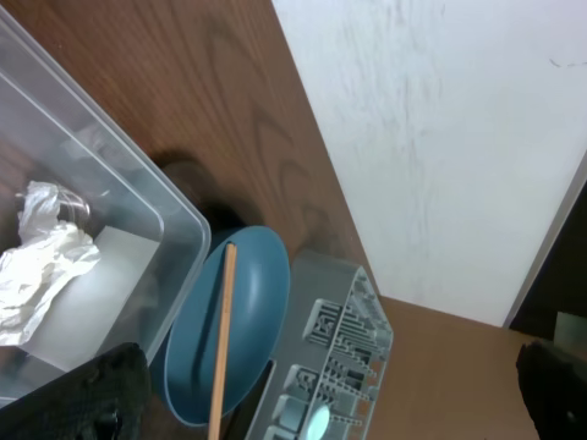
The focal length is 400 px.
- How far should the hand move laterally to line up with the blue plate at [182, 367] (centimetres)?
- Left: 15.1 centimetres
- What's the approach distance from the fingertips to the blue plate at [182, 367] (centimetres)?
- About 22.7 centimetres
